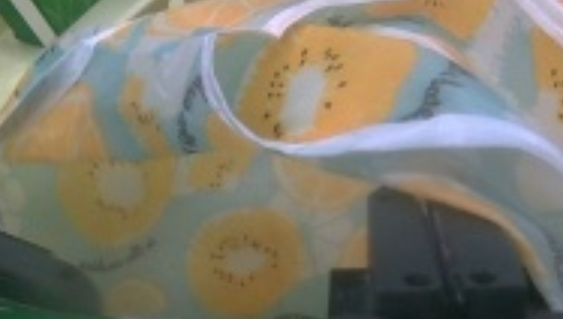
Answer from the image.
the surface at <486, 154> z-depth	3.9 in
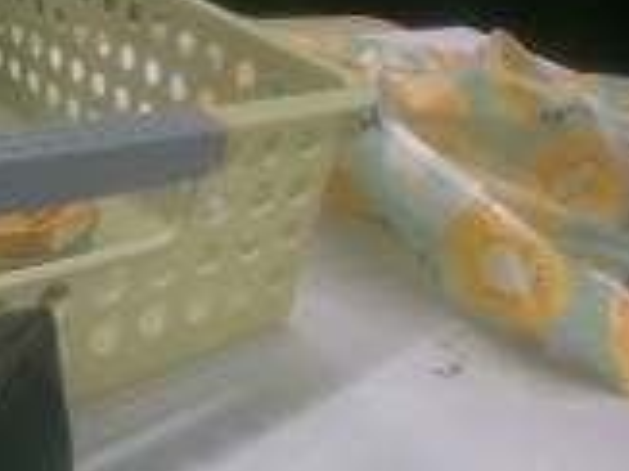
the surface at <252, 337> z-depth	10.4 in
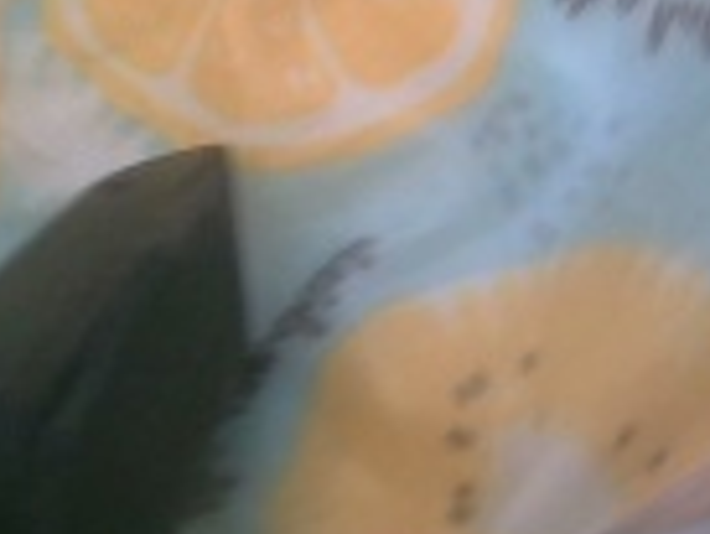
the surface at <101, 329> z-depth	2.9 in
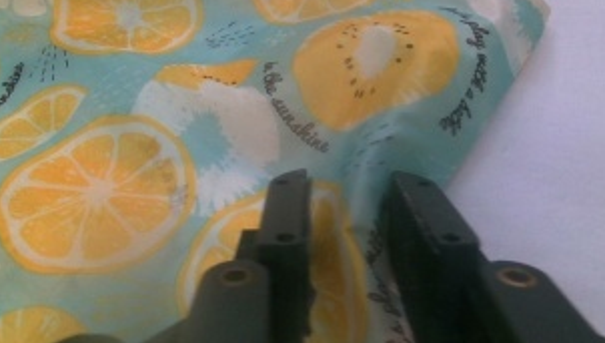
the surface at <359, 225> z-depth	3.5 in
